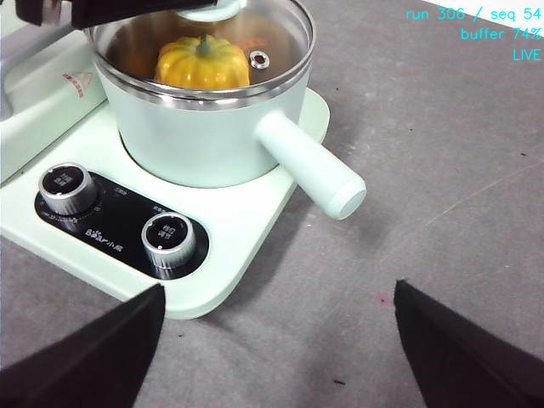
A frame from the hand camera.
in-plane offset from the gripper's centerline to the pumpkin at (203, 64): 6.1 cm left and 6.4 cm up
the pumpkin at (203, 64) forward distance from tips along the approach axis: 22.5 cm
